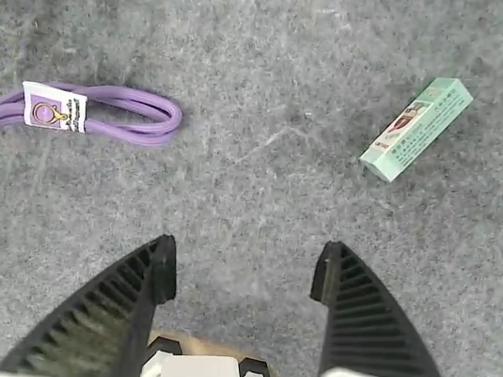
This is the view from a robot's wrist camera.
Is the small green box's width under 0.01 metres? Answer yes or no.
no
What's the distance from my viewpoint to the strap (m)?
0.234
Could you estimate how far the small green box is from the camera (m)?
0.217
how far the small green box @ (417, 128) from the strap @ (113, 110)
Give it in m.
0.161
